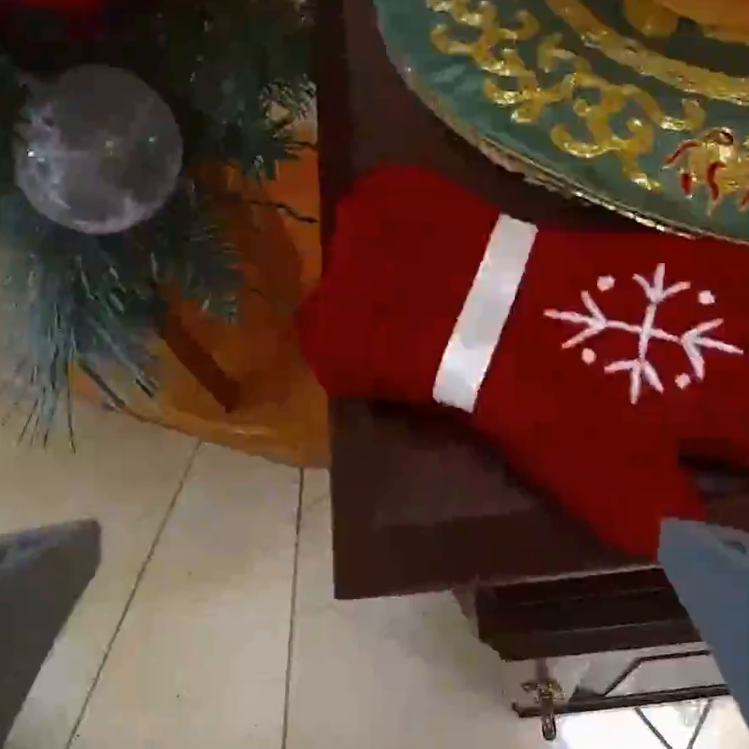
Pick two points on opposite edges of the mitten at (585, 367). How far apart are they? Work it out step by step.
Physical size ≈ 6.4 cm
Edge pixels: (545, 491), (631, 230)
Size in the image = √((631 - 545)² + (491 - 230)²) = 275 px
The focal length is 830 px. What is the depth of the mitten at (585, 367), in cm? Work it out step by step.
Depth = focal length · physical size / size in the image = 830 · 6.4 / 275 = 19.3 cm
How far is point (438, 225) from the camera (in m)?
0.193
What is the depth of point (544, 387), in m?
0.176
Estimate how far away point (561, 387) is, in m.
0.175
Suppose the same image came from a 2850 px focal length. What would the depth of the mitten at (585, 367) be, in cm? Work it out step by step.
Depth = focal length · physical size / size in the image = 2850 · 6.4 / 275 = 66.3 cm
